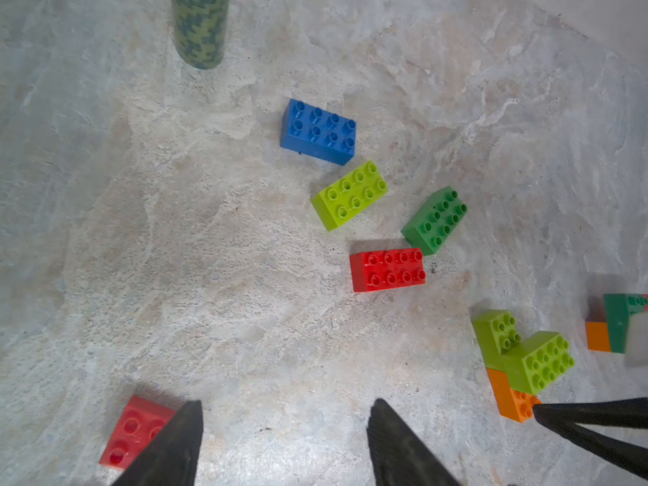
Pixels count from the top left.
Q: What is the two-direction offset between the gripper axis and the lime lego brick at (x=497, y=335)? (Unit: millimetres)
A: 202 mm to the right / 93 mm down
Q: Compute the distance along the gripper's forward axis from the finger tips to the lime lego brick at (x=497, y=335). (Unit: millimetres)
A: 136 mm
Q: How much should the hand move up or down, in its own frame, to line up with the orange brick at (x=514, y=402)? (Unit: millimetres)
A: 142 mm down
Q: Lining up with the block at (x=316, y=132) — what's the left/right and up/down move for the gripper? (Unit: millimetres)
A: 26 mm to the right / 71 mm up
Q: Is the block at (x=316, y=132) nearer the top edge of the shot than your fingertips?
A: yes
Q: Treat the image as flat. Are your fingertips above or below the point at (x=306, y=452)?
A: above
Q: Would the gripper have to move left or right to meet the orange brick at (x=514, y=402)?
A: right
